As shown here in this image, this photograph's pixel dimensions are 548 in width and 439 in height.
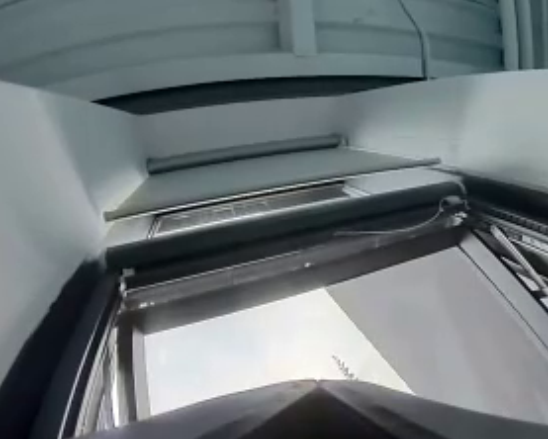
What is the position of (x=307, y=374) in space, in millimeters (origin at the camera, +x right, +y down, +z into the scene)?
(44, 225, 401)

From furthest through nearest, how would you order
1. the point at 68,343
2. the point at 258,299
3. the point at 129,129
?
the point at 129,129 > the point at 258,299 > the point at 68,343

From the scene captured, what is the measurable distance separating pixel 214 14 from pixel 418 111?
42.04 inches

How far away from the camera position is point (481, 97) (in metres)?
0.515

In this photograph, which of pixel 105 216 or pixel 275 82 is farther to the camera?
pixel 275 82

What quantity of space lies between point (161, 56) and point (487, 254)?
56.96 inches

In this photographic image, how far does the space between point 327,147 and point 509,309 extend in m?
0.889

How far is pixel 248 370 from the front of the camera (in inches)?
15.65

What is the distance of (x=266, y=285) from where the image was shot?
0.480 m

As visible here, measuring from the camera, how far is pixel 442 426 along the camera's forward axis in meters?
0.062

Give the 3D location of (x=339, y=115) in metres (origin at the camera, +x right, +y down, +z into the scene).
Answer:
(0.255, -0.424, 1.159)

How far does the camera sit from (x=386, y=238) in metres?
0.514

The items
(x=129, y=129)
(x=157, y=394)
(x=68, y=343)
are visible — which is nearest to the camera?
(x=68, y=343)

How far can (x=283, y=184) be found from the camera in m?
0.579

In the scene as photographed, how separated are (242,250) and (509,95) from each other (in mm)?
577

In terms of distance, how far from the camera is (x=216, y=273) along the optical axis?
459 millimetres

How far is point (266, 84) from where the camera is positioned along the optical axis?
1215mm

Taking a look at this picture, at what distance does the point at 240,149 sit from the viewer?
1.089 m

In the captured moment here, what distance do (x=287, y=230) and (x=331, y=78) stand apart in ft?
3.404

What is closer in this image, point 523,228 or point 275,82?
point 523,228

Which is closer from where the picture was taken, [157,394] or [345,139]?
[157,394]

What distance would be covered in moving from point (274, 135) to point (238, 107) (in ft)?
0.551

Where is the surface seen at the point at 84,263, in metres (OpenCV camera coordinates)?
(-0.270, 0.060, 0.400)
